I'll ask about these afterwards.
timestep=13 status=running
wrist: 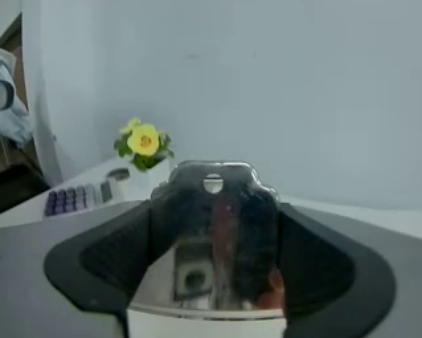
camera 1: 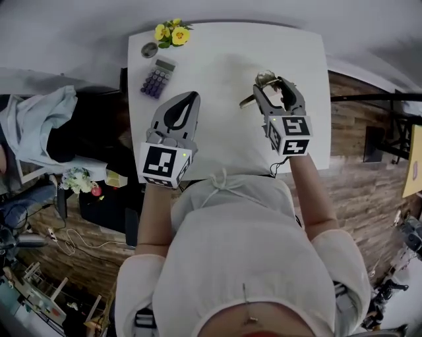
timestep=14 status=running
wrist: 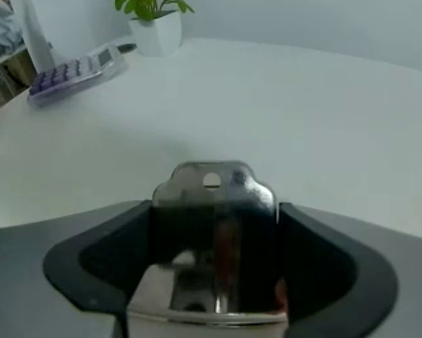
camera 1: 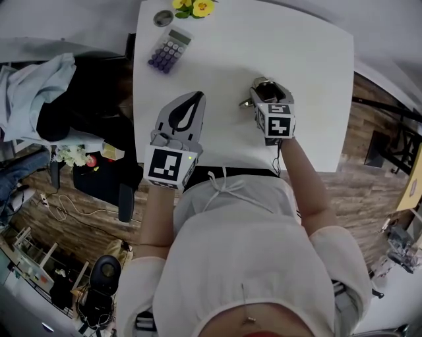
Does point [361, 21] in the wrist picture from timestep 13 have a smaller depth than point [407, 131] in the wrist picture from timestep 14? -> No
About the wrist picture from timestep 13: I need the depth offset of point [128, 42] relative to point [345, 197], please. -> ~3.9 inches
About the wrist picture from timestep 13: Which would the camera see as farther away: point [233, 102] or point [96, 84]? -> Point [96, 84]
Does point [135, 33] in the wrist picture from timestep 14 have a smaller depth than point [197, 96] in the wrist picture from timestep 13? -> Yes
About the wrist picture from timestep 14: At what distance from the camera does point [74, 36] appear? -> ~23.4 inches
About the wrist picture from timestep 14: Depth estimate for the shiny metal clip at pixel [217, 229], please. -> ~4.4 inches
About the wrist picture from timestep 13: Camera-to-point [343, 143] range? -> ~16.7 inches
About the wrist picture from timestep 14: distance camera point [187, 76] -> ~9.9 inches
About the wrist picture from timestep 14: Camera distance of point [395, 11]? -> ~8.4 inches
